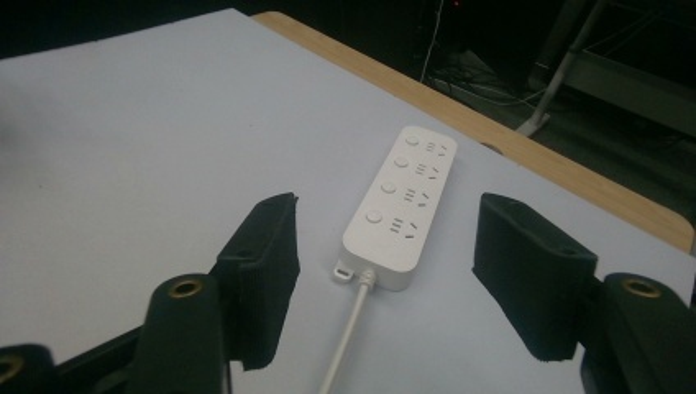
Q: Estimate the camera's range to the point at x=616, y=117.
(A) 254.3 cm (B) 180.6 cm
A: (B) 180.6 cm
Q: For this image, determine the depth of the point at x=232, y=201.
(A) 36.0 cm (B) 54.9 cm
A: (A) 36.0 cm
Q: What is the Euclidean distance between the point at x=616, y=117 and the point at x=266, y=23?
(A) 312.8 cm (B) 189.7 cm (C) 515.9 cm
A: (B) 189.7 cm
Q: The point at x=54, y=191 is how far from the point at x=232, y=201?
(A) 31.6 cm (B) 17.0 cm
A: (B) 17.0 cm
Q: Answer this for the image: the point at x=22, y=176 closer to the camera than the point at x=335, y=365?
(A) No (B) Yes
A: (A) No
